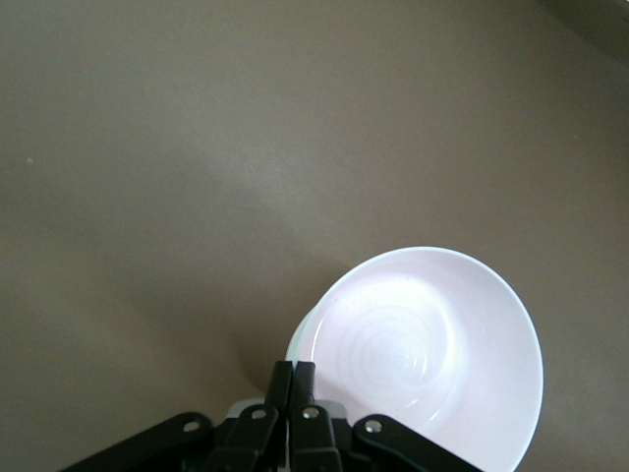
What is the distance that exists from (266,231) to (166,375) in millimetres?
134

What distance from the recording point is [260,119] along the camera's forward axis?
302 millimetres

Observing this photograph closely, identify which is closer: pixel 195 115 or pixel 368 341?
pixel 368 341

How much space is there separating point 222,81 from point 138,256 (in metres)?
0.15

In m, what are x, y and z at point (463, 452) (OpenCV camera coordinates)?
(0.069, 0.100, 0.178)

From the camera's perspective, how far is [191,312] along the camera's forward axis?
11.54 inches

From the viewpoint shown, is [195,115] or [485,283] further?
[195,115]

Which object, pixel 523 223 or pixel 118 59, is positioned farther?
pixel 523 223

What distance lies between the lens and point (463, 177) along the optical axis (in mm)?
322

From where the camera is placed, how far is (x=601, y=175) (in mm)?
338

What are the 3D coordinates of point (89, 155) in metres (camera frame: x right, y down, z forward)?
(-0.172, -0.064, 0.285)

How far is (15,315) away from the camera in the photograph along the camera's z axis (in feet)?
0.91

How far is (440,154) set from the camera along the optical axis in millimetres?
320

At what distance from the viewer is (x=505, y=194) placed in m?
0.33

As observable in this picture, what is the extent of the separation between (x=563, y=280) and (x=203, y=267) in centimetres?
30.7

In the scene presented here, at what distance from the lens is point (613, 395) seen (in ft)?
1.11

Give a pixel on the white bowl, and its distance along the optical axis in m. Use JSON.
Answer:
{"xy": [300, 340], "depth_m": 0.182}

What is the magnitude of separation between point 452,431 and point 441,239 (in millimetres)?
167

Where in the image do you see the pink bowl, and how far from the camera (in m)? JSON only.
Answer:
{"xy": [428, 354], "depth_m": 0.200}
